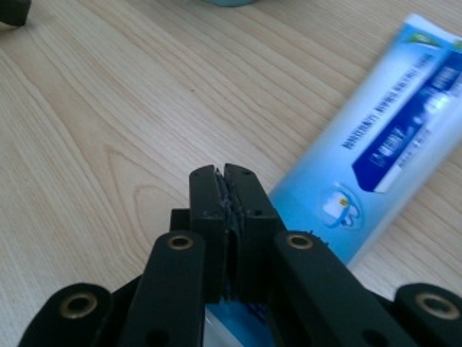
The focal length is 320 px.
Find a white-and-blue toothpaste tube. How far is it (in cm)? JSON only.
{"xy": [442, 100], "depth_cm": 12.3}
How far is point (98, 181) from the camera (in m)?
0.159
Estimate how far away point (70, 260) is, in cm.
14.1
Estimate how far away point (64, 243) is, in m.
0.146
